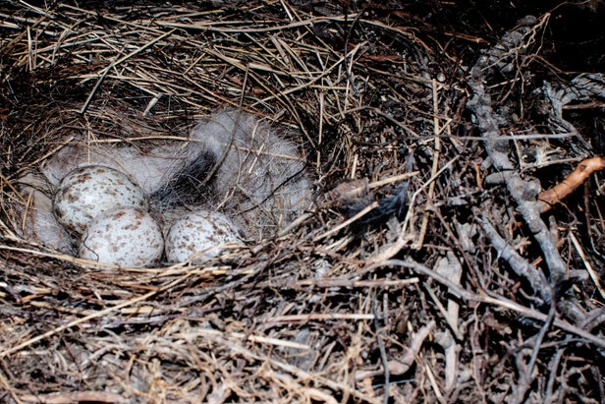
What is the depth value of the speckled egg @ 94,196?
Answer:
13.9 cm
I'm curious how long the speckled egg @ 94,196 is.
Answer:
2.2 cm
